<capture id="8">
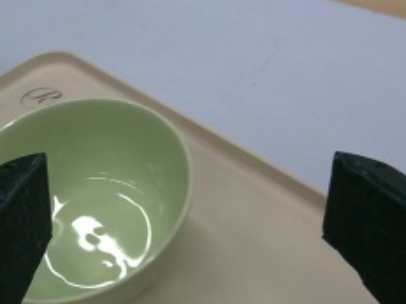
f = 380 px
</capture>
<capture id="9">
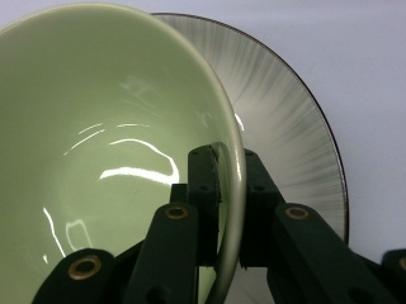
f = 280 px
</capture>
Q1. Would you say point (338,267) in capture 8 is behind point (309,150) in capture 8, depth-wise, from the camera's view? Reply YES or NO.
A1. NO

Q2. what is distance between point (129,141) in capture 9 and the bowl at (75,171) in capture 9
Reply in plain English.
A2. Estimated: 2.8 centimeters.

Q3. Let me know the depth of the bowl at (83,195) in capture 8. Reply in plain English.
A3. Its depth is about 24.7 centimeters.

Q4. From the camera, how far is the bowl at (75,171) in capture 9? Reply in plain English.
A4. It's about 12.3 centimeters away.

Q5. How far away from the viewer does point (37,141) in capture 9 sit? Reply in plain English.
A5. Close to 11.0 centimeters.

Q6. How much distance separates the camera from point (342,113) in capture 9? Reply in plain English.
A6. Maybe 13.2 centimeters.

